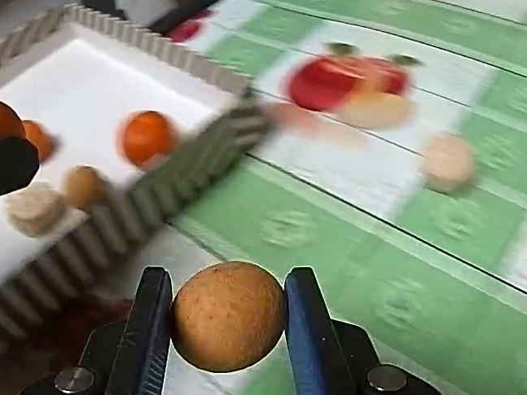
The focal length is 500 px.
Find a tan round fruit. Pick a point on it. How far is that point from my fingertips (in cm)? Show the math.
Where the fingertips would meet: at (222, 296), depth ~ 12.9 cm
Tan round fruit: at (229, 328), depth ~ 10.5 cm
Forward = object depth - fingertip depth = 10.5 - 12.9 = -2.4 cm
Right of the fingertips ~ 0.1 cm
Down from the fingertips ~ 0.1 cm
Distance = sqrt(forward**2 + right**2 + down**2) = sqrt((-2.4)**2 + 0.1**2 + 0.1**2) = 2.4 cm
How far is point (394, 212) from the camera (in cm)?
22.7
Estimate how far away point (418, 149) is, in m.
0.251
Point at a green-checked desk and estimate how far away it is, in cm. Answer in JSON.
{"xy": [500, 312], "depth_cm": 17.5}
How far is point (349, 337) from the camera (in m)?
0.093
